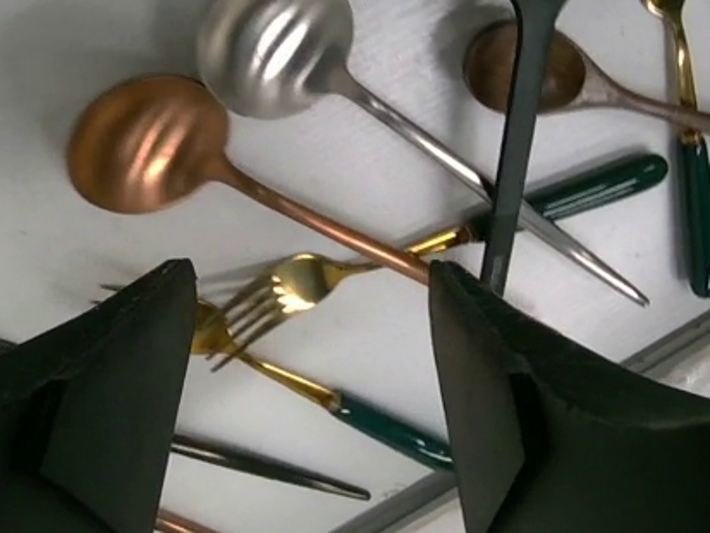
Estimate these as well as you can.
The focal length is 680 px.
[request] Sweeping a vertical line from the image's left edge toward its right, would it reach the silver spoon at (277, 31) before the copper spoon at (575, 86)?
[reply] yes
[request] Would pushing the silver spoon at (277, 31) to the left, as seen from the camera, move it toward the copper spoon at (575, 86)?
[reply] no
